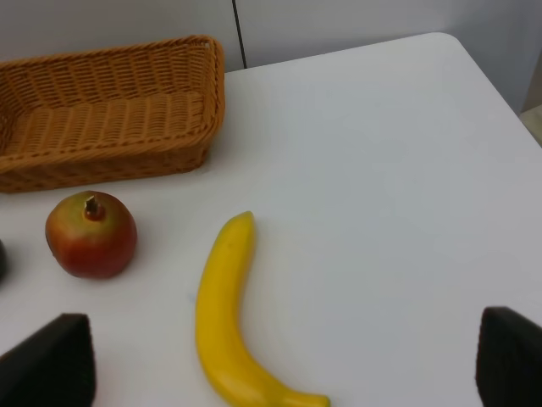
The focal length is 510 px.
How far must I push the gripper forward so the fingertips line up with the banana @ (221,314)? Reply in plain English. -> To be level with the banana @ (221,314), the gripper must still advance 23.3 cm.
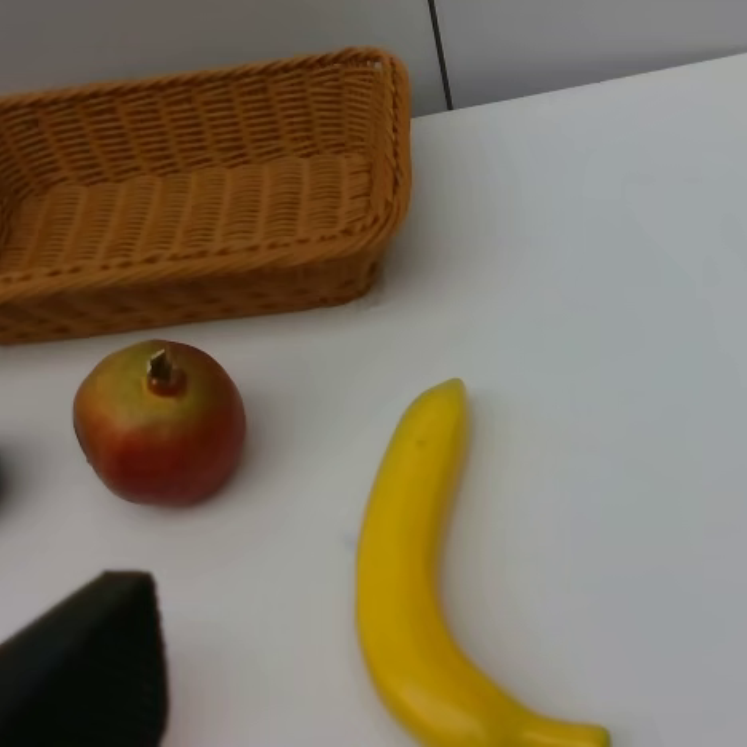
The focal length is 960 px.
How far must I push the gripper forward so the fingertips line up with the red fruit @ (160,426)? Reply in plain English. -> To be level with the red fruit @ (160,426), the gripper must still advance 27.3 cm.
